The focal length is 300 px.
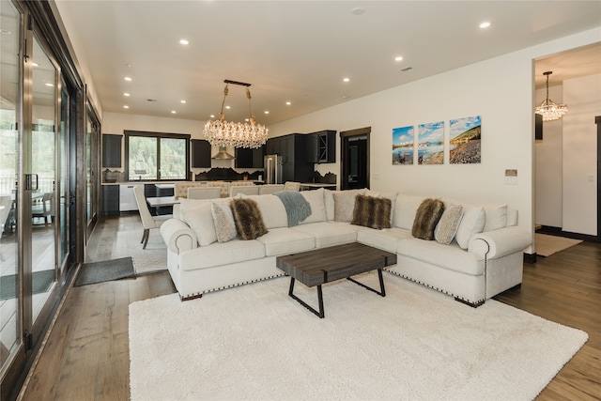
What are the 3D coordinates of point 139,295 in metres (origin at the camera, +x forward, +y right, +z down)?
(3.16, -1.67, 0.98)

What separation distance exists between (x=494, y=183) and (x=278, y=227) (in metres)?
3.30

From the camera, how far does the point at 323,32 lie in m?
3.65

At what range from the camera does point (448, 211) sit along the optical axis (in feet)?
11.3

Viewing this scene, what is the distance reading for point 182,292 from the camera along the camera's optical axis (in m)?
2.98

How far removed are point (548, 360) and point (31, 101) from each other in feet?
12.7

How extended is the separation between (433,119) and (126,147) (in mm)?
8390

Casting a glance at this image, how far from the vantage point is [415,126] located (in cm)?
560

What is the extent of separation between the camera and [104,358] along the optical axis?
208cm

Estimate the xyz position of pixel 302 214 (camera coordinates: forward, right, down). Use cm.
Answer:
(445, 3, 21)

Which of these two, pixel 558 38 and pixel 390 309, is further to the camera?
pixel 558 38

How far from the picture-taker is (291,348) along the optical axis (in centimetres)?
218

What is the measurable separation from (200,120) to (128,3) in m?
7.15

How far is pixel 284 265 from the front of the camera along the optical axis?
2873 millimetres

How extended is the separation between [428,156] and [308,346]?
14.1ft

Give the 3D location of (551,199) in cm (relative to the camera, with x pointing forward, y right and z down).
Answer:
(639, 528, -2)

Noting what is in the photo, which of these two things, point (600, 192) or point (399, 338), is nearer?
point (399, 338)

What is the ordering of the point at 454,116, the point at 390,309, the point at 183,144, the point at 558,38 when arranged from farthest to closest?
the point at 183,144, the point at 454,116, the point at 558,38, the point at 390,309

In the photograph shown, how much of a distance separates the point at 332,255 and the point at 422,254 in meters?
1.03

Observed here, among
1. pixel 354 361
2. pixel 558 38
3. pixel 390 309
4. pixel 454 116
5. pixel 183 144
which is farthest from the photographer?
pixel 183 144

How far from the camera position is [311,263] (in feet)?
9.26

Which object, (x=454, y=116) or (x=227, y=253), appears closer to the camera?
(x=227, y=253)

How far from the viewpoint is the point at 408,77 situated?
5328 mm
